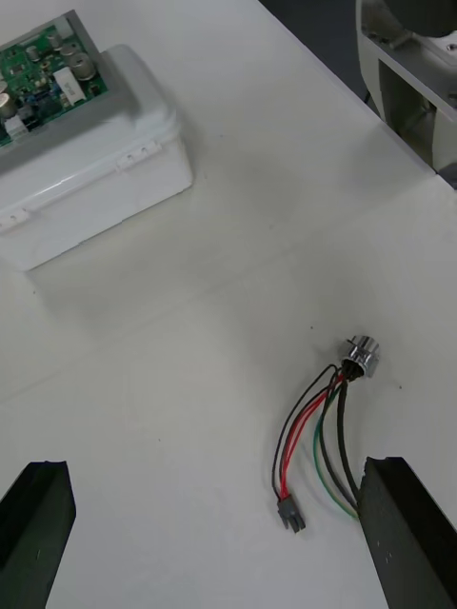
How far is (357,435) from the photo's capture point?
32.8cm

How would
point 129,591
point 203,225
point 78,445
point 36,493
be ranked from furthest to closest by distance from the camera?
point 203,225 > point 78,445 > point 129,591 > point 36,493

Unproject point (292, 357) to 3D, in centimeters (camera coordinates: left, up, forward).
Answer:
(-6.5, -5.3, 36.2)

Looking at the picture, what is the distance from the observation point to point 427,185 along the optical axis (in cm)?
41.6

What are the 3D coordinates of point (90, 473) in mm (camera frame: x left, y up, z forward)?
(126, -160, 348)

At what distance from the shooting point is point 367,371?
0.34 m

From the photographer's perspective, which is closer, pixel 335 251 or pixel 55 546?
pixel 55 546

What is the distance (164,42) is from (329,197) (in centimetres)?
40.2

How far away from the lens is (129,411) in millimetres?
366

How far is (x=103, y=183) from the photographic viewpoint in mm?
374

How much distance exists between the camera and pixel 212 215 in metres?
0.44

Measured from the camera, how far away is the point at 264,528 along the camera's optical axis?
1.019 feet

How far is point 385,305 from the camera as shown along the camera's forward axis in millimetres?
369

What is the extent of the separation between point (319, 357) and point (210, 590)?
0.22 meters

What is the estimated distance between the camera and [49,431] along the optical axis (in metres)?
0.37

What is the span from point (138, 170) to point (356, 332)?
0.27 meters

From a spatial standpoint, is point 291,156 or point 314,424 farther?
point 291,156

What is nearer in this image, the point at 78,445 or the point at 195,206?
the point at 78,445

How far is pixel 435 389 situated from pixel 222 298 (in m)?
0.22

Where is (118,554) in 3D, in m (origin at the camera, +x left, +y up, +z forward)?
(0.092, -0.217, 0.319)

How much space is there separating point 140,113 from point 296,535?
0.40m

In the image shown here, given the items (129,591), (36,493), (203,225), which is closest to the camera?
(36,493)

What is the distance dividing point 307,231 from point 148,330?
0.673 feet
